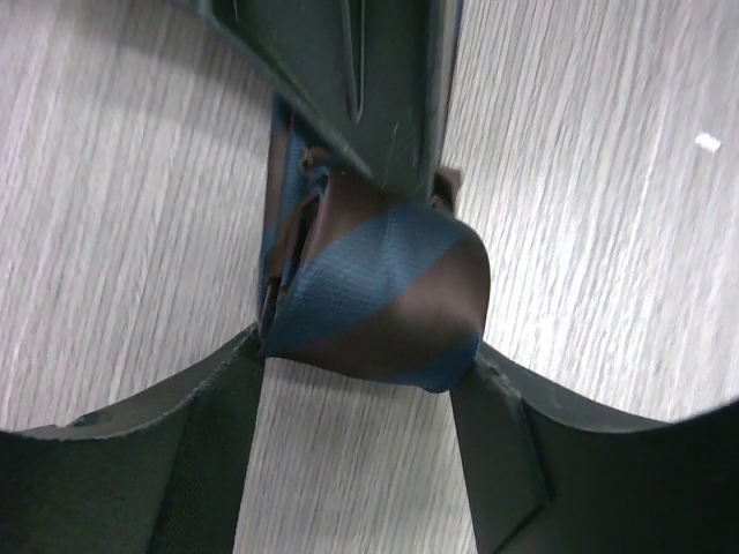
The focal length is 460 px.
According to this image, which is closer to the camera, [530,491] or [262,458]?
[530,491]

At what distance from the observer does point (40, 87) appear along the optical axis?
0.158m

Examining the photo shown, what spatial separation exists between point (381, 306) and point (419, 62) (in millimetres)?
60

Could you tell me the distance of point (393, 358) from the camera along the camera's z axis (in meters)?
0.111

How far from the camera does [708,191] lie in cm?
16.4

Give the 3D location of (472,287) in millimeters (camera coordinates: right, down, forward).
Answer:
(26, 2, 116)

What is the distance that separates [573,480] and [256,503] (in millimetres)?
126

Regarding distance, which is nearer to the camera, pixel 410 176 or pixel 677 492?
pixel 677 492

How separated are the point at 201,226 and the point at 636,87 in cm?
16.5

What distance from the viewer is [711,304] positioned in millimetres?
164

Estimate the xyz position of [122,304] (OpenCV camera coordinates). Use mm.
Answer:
(-87, 9, 158)

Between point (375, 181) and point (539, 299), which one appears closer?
point (375, 181)

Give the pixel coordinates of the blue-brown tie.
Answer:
[381,289]

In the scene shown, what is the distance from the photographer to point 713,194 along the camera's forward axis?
0.164 metres

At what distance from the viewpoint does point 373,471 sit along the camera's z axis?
0.159m

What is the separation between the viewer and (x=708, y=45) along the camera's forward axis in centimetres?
16.5

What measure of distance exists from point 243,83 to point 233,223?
50mm

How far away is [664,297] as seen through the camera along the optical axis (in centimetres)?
16.3
